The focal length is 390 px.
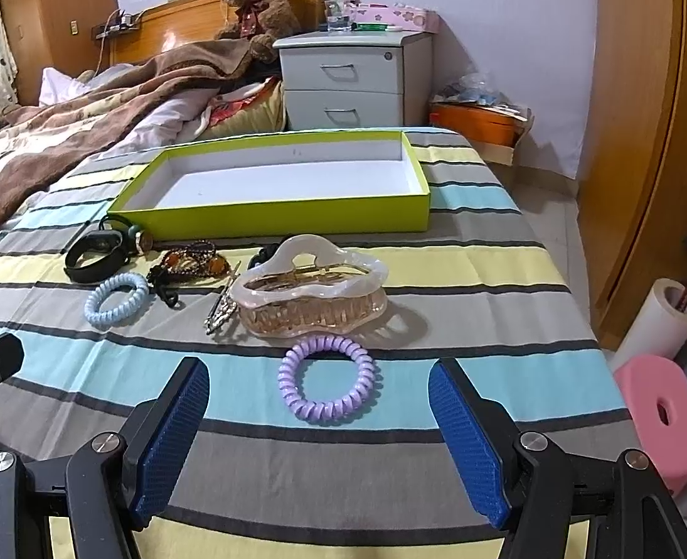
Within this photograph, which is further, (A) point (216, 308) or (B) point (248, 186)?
(B) point (248, 186)

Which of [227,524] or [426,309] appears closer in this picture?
[227,524]

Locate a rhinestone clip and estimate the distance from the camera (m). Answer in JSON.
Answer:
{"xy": [222, 313], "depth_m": 0.241}

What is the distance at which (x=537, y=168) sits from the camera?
1352mm

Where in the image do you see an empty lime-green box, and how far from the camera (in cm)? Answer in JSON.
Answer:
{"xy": [282, 215], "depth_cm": 29.1}

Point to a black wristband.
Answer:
(96,256)

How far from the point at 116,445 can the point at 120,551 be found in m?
0.029

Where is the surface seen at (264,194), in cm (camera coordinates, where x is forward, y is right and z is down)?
(35.9, -7.5, -8.1)

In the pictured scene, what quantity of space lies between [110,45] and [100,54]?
0.085 meters

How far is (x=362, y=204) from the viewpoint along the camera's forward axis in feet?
0.936

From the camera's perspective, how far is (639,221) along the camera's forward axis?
0.588m

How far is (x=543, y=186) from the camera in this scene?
137.8cm

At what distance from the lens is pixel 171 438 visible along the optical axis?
0.264 ft

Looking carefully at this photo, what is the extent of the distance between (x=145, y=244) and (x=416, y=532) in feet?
0.936

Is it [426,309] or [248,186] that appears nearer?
[426,309]

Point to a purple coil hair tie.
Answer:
(327, 379)

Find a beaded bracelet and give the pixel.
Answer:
(191, 262)

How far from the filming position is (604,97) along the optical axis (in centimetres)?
85.2

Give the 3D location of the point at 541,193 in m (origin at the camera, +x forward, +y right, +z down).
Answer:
(1.359, 0.786, -0.331)

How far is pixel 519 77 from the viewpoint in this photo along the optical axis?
1.179 metres

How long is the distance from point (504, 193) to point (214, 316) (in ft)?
0.935

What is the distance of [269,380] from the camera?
0.661ft

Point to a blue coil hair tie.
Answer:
(117, 300)
